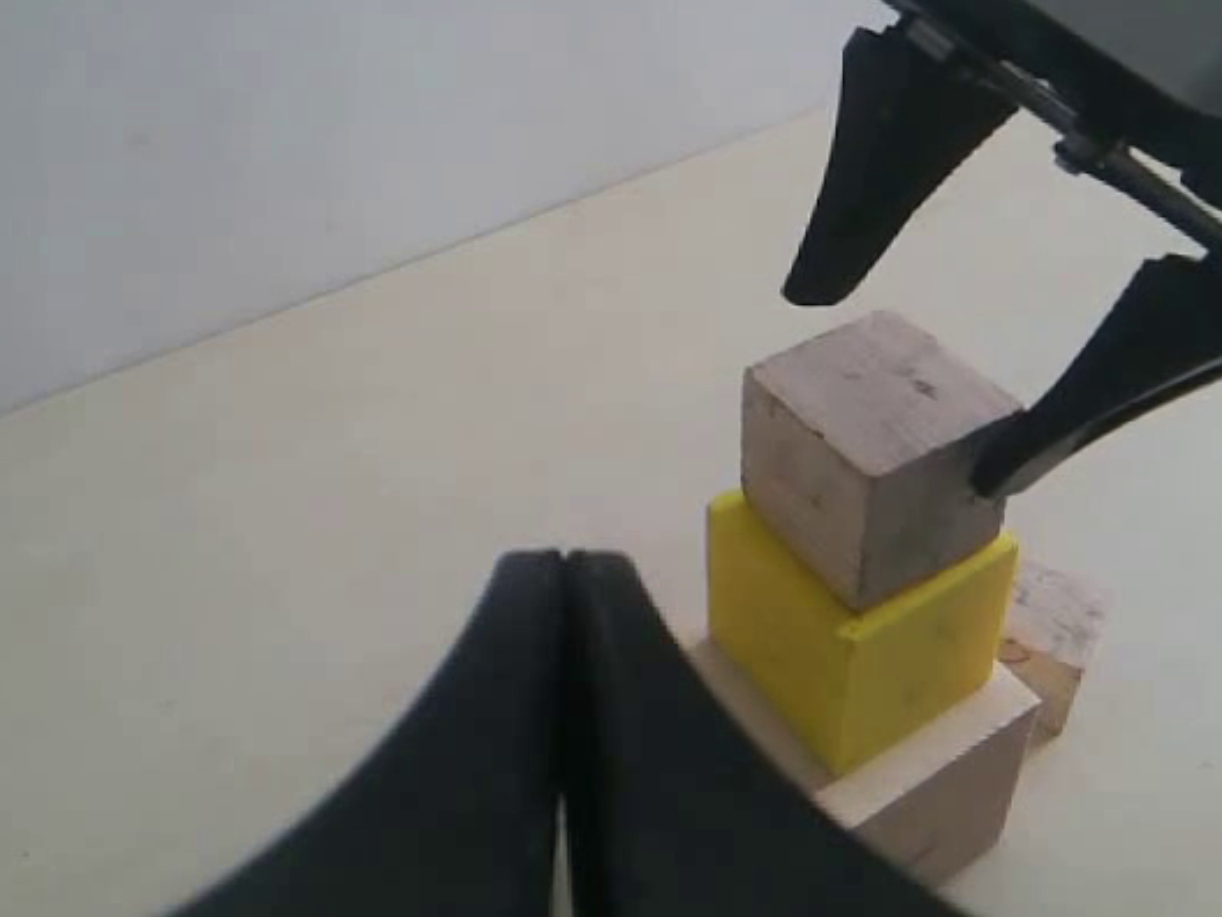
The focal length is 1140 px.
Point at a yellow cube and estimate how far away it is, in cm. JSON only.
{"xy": [857, 679], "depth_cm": 30.3}
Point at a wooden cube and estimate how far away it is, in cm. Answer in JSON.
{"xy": [869, 424], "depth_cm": 28.1}
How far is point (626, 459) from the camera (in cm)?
55.5
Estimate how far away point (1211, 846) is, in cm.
38.5
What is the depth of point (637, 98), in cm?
73.9
